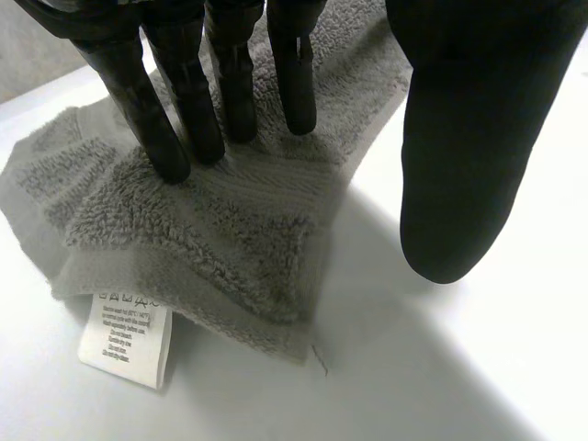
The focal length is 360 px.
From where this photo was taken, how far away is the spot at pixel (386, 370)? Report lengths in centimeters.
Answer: 14 centimeters.
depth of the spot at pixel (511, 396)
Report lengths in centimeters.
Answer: 13 centimeters.
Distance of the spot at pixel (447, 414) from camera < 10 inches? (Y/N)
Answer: Y.
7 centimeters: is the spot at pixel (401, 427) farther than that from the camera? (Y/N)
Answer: Y.
